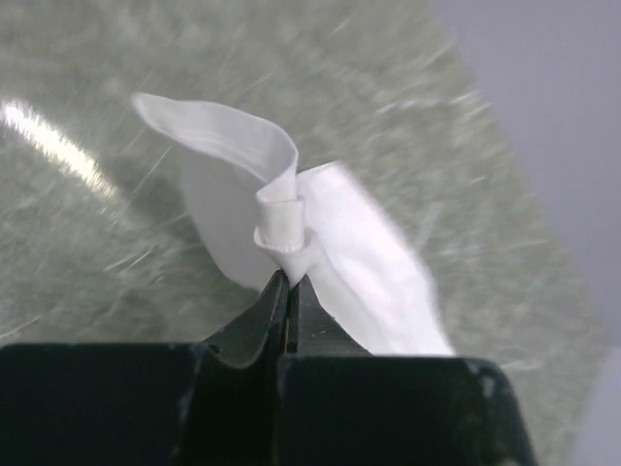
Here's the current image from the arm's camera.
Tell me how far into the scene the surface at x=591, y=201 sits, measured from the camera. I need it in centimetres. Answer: 55.9 cm
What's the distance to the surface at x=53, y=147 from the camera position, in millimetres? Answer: 255 mm
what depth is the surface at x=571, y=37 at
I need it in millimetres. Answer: 403 mm
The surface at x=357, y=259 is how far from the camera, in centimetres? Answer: 39.5 cm
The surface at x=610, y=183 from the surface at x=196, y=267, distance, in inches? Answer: 21.9 in
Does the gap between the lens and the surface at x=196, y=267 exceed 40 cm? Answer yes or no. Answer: No
